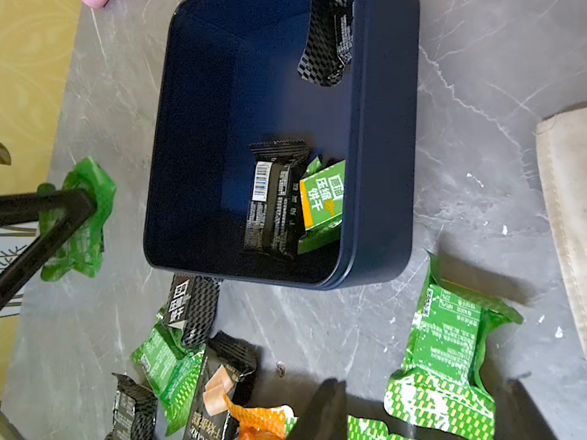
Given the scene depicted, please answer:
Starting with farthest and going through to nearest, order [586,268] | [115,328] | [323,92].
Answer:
[115,328] → [323,92] → [586,268]

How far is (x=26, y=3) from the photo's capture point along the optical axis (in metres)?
0.668

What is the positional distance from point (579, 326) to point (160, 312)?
0.319 metres

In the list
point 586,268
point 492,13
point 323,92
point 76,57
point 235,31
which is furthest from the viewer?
point 76,57

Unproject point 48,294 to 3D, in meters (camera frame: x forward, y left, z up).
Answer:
(0.601, 0.275, -0.077)

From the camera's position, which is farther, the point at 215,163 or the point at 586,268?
the point at 215,163

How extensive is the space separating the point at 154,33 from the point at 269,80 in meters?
0.217

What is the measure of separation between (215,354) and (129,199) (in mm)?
211

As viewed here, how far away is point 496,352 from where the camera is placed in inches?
7.89

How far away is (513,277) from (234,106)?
26.5cm

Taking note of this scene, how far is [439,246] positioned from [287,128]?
0.150 m

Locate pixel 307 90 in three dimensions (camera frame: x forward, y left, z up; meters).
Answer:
(0.307, -0.012, 0.090)

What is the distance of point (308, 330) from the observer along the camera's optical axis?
295mm

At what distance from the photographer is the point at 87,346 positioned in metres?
0.520

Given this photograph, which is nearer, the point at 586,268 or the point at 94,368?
the point at 586,268

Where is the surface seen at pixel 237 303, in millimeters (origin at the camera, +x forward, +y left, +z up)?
(352, 38, -59)

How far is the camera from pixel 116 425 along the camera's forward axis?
426mm

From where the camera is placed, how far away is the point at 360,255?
20.5 cm

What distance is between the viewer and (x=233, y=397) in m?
0.327

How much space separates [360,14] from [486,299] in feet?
0.511

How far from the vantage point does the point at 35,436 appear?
22.88 inches

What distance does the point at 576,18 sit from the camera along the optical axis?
0.173 m

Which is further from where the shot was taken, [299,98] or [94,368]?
[94,368]
